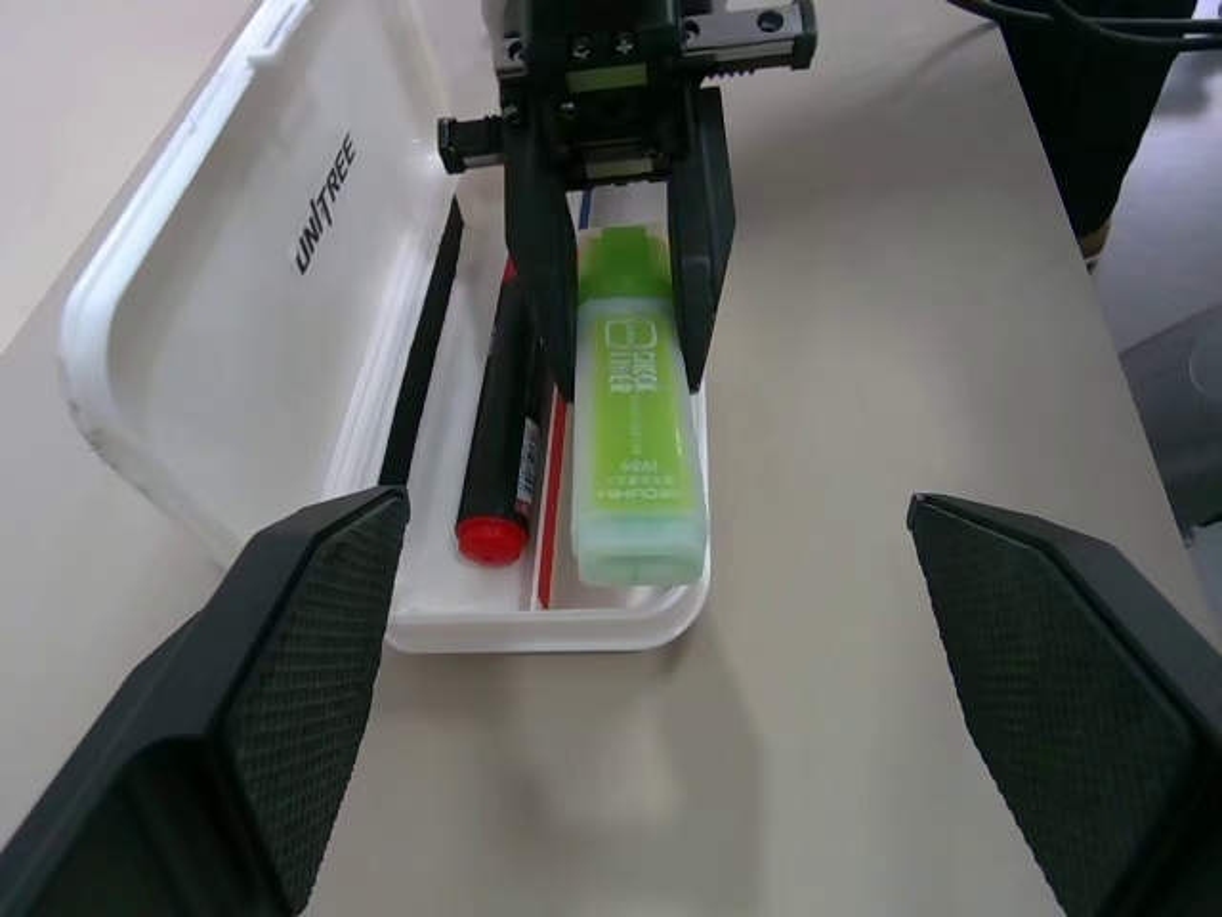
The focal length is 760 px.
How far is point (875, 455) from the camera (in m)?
0.197
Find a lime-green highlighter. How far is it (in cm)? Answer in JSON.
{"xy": [638, 482], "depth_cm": 14.2}
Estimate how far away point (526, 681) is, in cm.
17.8
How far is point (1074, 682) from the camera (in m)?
0.068
